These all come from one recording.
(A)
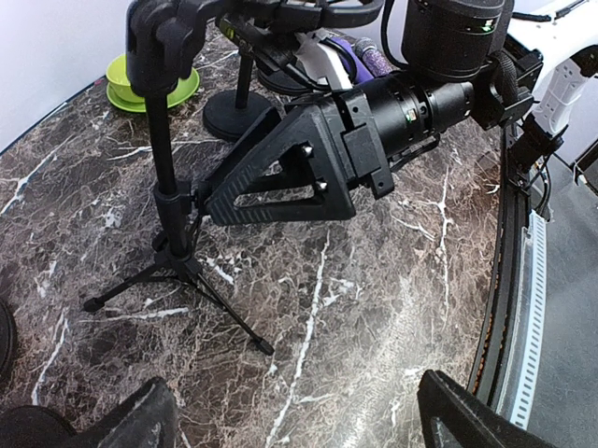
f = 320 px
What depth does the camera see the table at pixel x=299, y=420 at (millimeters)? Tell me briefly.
Roughly 264mm.
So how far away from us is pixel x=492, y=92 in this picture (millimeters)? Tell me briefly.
Approximately 190mm.
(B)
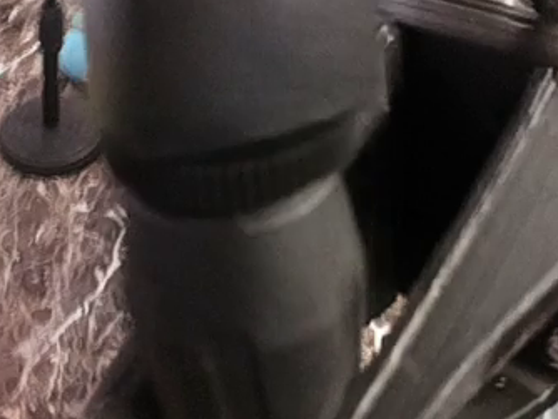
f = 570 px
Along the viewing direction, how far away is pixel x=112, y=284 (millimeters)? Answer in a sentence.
The camera is 453mm from pixel x=112, y=284.
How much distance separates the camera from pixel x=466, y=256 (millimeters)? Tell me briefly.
61mm from the camera.
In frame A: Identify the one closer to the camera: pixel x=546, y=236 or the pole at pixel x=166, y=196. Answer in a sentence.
The pole at pixel x=166, y=196 is nearer the lens.
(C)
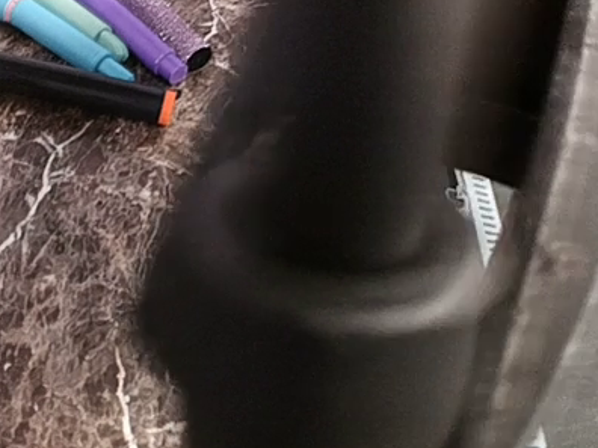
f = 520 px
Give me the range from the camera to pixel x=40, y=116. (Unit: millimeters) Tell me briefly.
426mm.
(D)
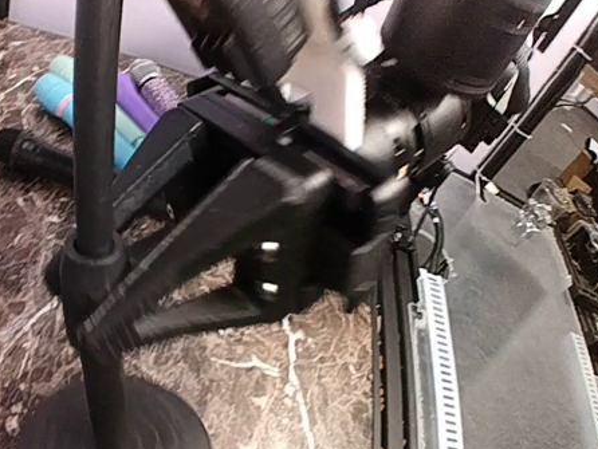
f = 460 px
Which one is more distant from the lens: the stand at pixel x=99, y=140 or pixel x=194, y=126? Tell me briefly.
Pixel x=194, y=126, by depth.
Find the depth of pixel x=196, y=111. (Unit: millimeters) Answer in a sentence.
The camera is 162mm from pixel x=196, y=111.
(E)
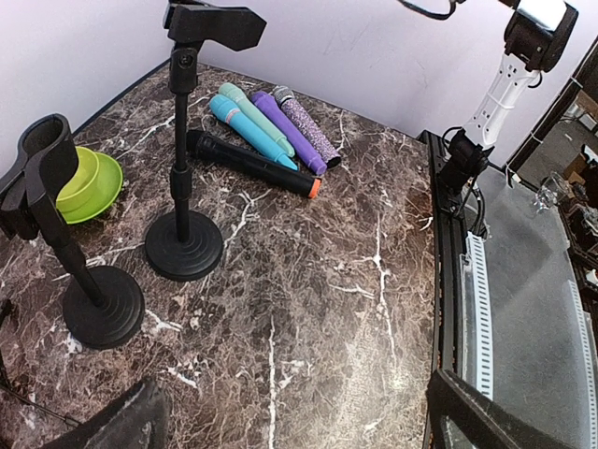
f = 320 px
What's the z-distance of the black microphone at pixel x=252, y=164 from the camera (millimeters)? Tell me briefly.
Close to 518mm.
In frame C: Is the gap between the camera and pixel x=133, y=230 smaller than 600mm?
Yes.
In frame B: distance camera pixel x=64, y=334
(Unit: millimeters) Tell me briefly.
Estimated at 410mm.
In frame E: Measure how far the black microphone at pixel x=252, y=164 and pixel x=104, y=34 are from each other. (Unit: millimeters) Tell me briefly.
Looks like 415mm.
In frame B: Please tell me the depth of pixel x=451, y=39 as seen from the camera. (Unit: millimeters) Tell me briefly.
Close to 88mm.
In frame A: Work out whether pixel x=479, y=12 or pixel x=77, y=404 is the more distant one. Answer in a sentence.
That would be pixel x=77, y=404.
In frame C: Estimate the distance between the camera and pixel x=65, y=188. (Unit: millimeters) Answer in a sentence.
Pixel x=65, y=188 sits about 394mm away.
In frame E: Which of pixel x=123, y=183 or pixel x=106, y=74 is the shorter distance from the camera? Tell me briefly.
Looks like pixel x=123, y=183.
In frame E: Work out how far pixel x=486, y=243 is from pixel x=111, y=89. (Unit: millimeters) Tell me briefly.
Roughly 871mm in a straight line.
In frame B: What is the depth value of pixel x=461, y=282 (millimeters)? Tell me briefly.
Around 60mm.
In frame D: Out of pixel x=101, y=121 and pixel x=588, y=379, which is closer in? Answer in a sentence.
The closer one is pixel x=101, y=121.
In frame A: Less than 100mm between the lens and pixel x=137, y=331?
No.
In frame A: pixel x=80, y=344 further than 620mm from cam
No.
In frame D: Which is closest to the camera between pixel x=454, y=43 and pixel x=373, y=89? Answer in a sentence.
Pixel x=454, y=43 is closer.
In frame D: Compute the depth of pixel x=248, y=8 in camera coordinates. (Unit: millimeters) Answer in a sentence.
The depth is 106mm.
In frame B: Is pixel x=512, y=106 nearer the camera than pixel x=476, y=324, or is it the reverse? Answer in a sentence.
Pixel x=476, y=324 sits closer.
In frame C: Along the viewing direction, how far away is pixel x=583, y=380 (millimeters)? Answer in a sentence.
I'd estimate 461mm.
